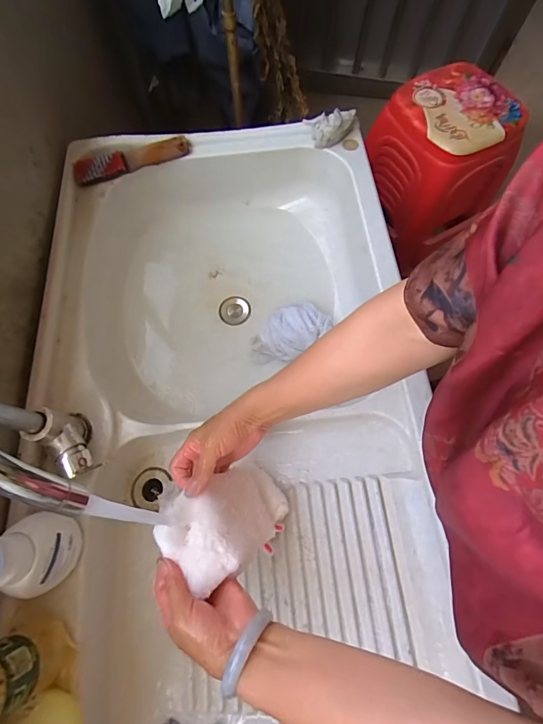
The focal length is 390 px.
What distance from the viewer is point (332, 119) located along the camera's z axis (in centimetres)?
69.8

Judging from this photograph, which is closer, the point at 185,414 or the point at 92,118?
the point at 185,414

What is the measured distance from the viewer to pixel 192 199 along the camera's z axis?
31.97 inches

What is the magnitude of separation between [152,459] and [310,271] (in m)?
0.481

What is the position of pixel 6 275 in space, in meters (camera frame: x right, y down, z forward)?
(-0.378, -0.124, 0.531)

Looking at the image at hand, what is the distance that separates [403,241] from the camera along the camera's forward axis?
4.015 ft

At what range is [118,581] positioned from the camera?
571mm

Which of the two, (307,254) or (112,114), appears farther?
(112,114)

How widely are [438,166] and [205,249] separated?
63.3 cm

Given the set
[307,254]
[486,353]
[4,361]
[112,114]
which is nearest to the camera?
[486,353]

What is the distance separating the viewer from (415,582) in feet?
1.764

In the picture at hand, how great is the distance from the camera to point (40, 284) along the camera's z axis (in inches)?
24.02

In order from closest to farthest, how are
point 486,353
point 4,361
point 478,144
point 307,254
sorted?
point 486,353
point 4,361
point 307,254
point 478,144

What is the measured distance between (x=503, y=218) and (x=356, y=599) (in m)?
0.505

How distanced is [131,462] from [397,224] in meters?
1.022

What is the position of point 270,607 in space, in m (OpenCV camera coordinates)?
(-0.002, 0.327, 0.563)

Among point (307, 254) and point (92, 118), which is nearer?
point (307, 254)

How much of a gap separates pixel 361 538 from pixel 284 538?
0.106 m

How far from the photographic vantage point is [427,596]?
531 millimetres

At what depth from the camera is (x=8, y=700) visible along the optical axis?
1.270 ft

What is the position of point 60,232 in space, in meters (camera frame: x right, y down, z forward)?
(-0.375, -0.231, 0.659)

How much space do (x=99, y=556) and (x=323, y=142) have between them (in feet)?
2.571

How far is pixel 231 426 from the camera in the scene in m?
0.463
